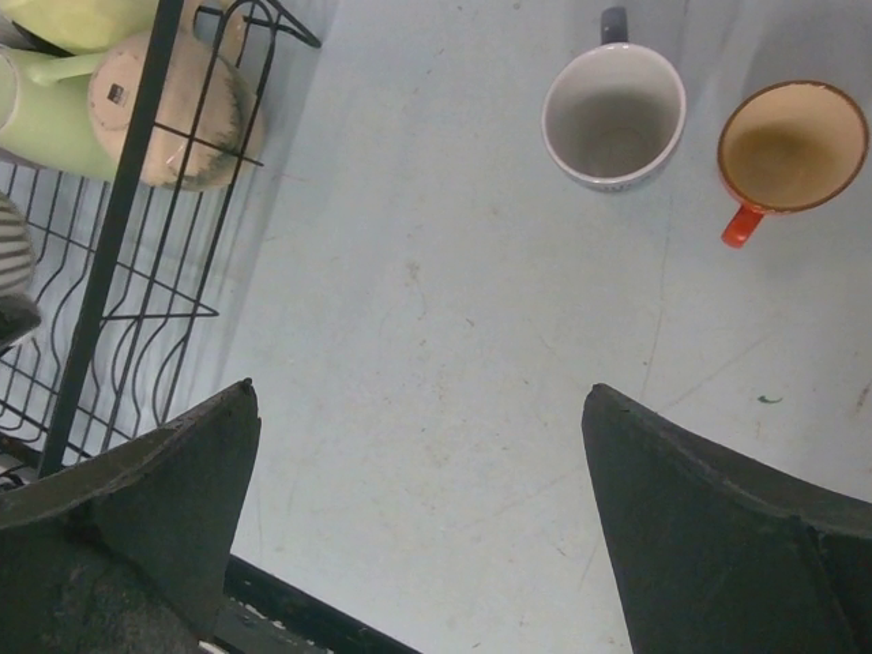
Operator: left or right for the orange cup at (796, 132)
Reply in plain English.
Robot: Easy: right.
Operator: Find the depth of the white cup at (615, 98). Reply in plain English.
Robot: Depth: 32.1 cm.
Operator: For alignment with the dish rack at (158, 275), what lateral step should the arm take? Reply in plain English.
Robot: It's 22.6 cm left.
